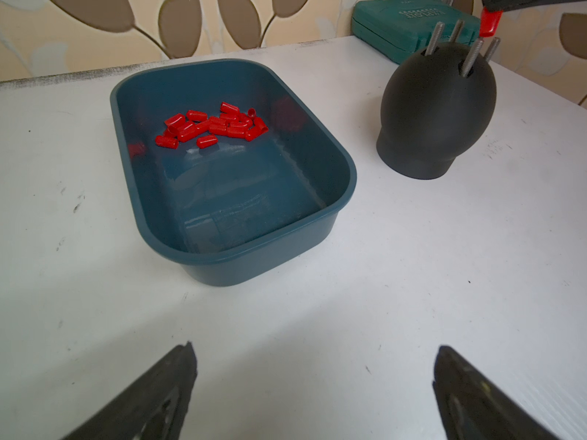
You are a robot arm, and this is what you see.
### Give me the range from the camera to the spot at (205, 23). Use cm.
Around 44.3cm

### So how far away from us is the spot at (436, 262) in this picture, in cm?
Around 22.5cm

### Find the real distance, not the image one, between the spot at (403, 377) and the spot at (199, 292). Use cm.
Around 16.8cm

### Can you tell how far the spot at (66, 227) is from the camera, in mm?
Around 241mm

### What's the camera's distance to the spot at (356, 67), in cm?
Around 46.4cm

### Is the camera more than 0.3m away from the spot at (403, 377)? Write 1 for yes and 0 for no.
0

